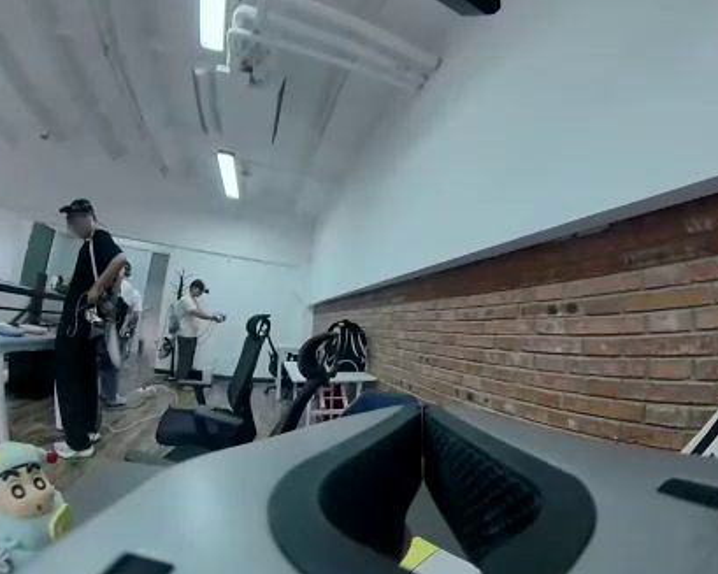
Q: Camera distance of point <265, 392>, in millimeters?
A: about 4316 mm
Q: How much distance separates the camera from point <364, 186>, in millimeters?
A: about 2751 mm
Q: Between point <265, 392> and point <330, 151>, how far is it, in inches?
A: about 149.8 in
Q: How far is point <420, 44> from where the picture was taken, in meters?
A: about 1.611 m
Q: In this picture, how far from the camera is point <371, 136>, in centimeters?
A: about 278.0 cm
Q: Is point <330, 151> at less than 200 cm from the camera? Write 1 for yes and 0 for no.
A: 0
